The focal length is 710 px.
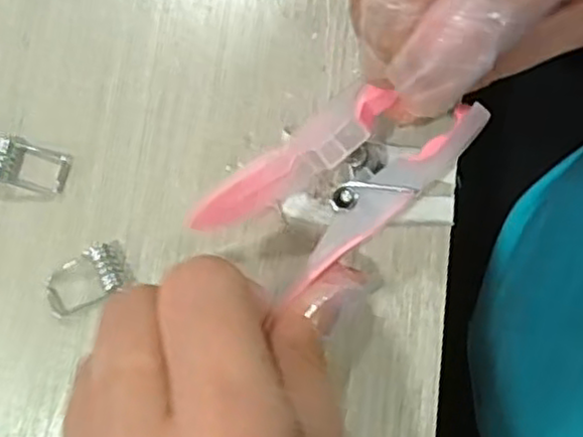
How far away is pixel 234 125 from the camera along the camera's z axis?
21.3 centimetres

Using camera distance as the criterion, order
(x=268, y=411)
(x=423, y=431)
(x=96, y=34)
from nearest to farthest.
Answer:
(x=268, y=411) < (x=423, y=431) < (x=96, y=34)

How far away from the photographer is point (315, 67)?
0.214 meters

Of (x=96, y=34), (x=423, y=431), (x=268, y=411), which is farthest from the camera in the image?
(x=96, y=34)

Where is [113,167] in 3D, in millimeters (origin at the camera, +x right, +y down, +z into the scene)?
(-54, -15, 213)

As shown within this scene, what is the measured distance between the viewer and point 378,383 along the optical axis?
202 millimetres

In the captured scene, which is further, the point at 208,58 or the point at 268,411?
the point at 208,58

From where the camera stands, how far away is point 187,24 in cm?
21.8

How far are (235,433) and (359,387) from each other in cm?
8.0

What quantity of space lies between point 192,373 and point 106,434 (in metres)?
0.021

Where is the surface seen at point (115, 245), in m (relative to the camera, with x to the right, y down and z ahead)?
(-0.051, 0.008, 0.208)

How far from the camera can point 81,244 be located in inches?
8.24

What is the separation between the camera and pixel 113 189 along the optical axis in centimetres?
21.2

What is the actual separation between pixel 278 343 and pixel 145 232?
59mm

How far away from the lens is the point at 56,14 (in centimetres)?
22.0

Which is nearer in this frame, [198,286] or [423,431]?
[198,286]

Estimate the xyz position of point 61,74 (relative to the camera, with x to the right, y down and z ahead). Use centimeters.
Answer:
(-7.1, -4.5, 21.8)

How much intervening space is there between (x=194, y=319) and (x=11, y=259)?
0.094 meters

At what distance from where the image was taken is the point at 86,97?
8.52 inches

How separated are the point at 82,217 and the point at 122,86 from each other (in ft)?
0.138

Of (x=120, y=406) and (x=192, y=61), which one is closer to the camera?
(x=120, y=406)

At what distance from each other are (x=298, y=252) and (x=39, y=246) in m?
0.077

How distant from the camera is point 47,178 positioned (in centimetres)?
21.3
